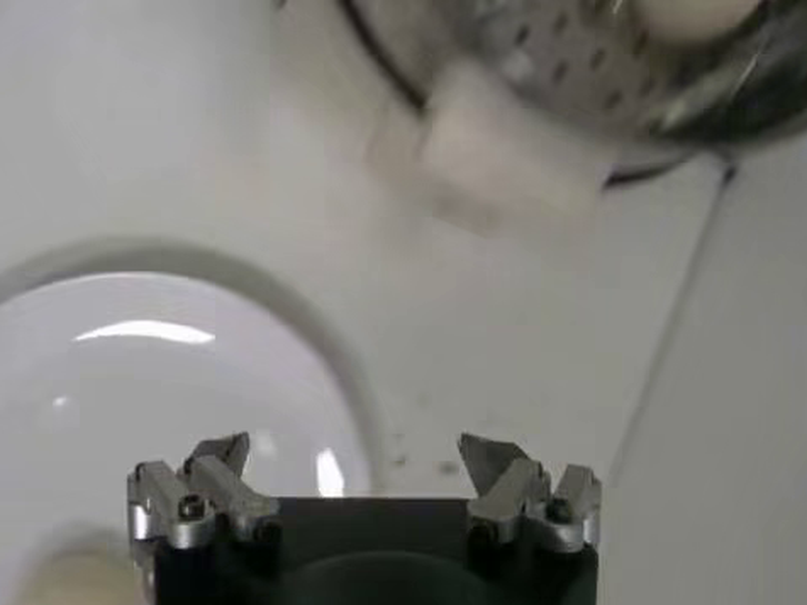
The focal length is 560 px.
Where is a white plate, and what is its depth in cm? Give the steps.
Location: (117, 366)
Opposite edges: (29, 292), (118, 541)
Size in pixels = √((118 − 29)² + (541 − 292)²) = 264 px
True size ≈ 17.8 cm
Depth = focal length × true size ÷ size in pixels = 560 × 17.8 ÷ 264 = 37.8 cm
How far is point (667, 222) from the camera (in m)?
0.488
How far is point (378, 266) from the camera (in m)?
0.422
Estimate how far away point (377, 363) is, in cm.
42.5
